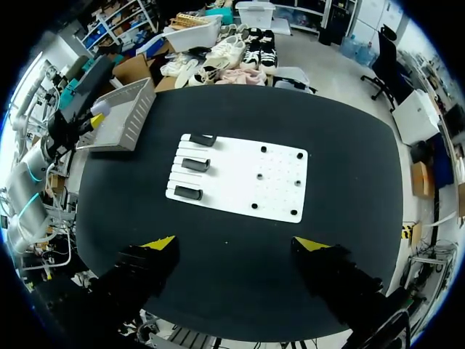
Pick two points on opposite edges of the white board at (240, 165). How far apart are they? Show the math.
Physical size ≈ 15.9 cm
Endpoints: (232, 212), (245, 140)
Size in pixels = √((245 - 232)² + (212 - 140)²) = 73 px
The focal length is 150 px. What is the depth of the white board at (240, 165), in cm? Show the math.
Depth = focal length × physical size / size in pixels = 150 × 15.9 / 73 = 32.7 cm
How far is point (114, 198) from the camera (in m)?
0.352
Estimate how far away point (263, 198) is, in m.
0.302
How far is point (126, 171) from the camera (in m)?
0.364
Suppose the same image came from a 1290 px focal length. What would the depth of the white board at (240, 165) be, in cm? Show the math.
Depth = focal length × physical size / size in pixels = 1290 × 15.9 / 73 = 281.0 cm
